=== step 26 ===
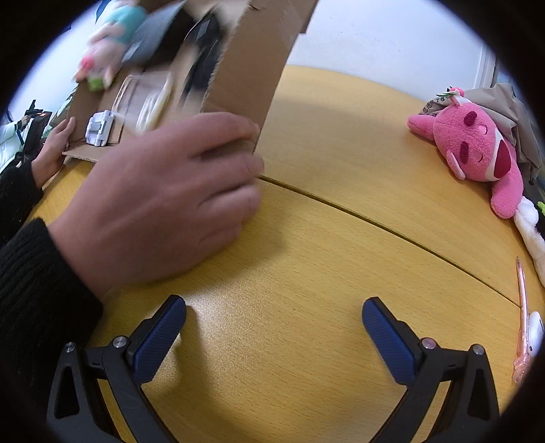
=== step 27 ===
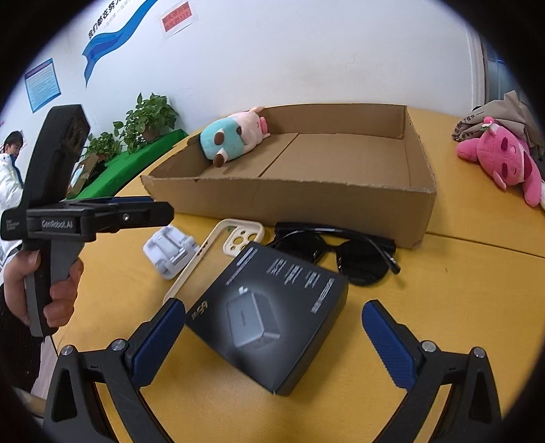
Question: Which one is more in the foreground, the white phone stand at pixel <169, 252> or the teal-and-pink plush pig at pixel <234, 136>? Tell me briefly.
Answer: Looks like the white phone stand.

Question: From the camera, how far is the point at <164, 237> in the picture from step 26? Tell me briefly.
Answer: Its depth is about 10.0 cm.

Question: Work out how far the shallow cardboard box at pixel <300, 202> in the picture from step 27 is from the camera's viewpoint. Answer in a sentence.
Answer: The camera is 21.8 cm from the shallow cardboard box at pixel <300, 202> in the picture from step 27.

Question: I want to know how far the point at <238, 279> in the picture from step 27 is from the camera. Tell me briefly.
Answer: It's roughly 17.1 cm from the lens.

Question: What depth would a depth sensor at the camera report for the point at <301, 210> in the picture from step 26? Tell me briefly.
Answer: I'd say 15.2 cm.

